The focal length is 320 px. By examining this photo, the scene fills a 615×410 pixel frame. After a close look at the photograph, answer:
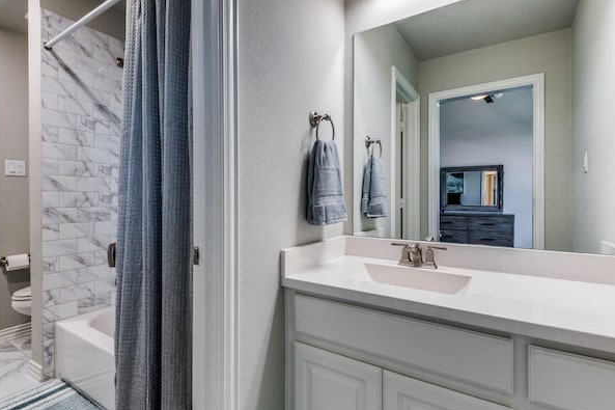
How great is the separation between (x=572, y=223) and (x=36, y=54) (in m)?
2.82

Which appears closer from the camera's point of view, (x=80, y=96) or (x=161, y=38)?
(x=161, y=38)

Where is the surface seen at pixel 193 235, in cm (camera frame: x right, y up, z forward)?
(-37, -10, 103)

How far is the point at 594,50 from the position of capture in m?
1.16

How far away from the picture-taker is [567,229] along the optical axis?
1200 mm

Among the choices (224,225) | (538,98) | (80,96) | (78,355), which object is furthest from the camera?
(80,96)

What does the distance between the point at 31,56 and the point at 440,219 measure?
2.47 m

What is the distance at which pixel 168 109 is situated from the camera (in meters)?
1.08

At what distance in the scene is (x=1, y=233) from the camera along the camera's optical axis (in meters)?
2.39

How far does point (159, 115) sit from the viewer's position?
1147 millimetres

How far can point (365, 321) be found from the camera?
3.37ft

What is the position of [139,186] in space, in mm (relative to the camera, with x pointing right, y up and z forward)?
(-613, 68, 1160)

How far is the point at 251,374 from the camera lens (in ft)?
3.64

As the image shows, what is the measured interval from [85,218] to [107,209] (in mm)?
161

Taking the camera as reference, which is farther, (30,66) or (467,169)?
(30,66)

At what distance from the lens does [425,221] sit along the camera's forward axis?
1494mm

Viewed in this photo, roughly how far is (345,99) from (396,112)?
0.89 ft

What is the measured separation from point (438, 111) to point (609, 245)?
0.81 m

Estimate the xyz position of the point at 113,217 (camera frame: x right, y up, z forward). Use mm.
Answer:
(-1381, -89, 2262)

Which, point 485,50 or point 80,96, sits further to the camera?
point 80,96

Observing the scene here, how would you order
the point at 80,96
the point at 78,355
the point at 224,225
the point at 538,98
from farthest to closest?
the point at 80,96
the point at 78,355
the point at 538,98
the point at 224,225

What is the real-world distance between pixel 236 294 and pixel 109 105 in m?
1.94

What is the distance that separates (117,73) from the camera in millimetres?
2283
